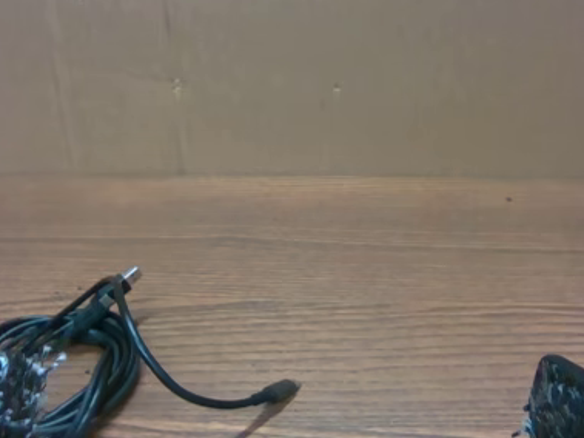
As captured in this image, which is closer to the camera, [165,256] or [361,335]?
[361,335]

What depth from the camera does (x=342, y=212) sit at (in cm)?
54.6

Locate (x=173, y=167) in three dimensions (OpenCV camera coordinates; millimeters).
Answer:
(-153, -67, 641)

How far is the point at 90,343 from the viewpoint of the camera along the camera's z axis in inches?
14.61

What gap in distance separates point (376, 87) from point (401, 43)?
0.181ft

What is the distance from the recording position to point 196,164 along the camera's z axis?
63.8cm

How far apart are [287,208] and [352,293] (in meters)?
0.17

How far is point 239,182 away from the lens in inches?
24.33

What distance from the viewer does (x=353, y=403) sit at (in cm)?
32.0

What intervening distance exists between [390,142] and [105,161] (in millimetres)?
364

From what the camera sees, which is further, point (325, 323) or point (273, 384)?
point (325, 323)

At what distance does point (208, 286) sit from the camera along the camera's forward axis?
1.420 feet

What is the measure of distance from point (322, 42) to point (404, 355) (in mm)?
361

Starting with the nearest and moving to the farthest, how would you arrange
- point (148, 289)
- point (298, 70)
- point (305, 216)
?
1. point (148, 289)
2. point (305, 216)
3. point (298, 70)

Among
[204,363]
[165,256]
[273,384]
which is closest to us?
[273,384]

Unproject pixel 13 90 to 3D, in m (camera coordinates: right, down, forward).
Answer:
(-0.345, -0.159, 0.606)

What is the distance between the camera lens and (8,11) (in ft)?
1.84

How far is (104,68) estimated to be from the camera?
0.59 m

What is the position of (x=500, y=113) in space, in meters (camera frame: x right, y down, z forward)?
(0.245, -0.125, 0.584)

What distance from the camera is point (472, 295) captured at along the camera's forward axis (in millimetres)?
412

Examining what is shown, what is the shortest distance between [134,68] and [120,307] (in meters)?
0.34

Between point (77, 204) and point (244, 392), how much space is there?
13.85 inches
